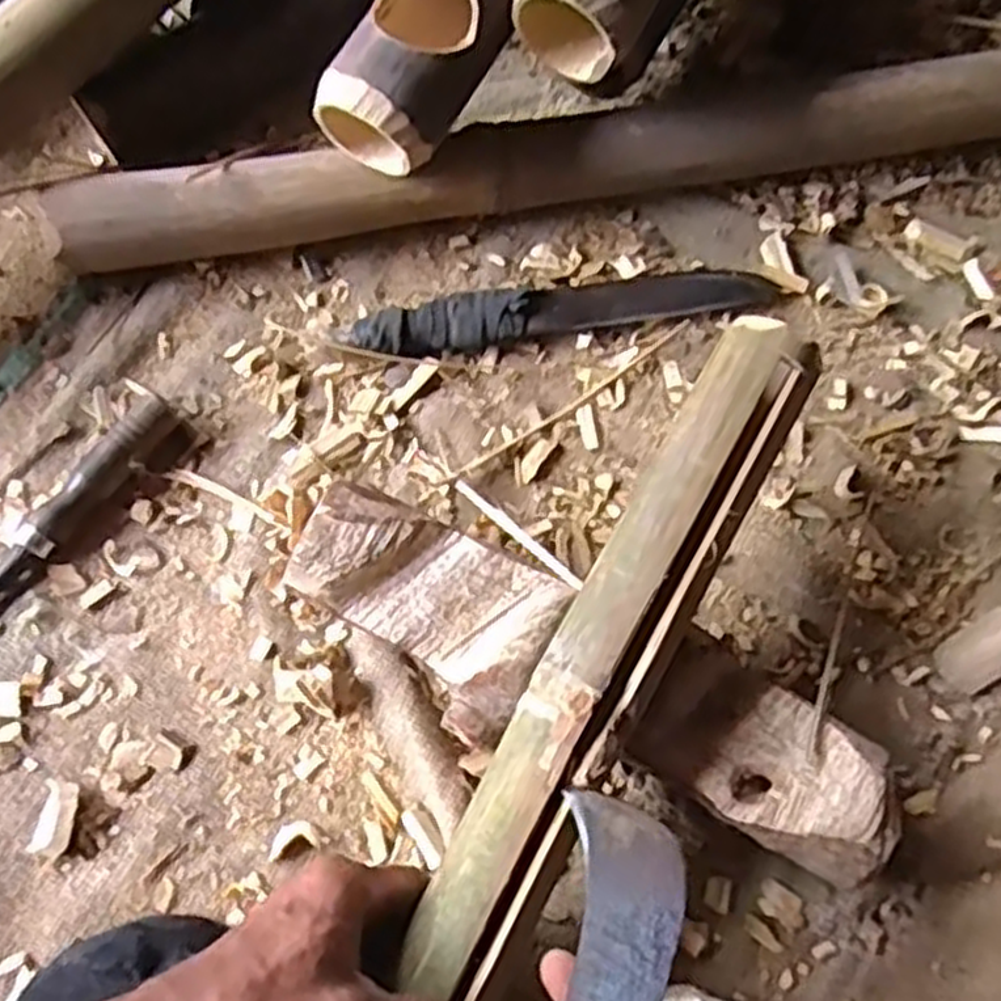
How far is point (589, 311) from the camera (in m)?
0.595
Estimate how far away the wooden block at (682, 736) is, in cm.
51.4
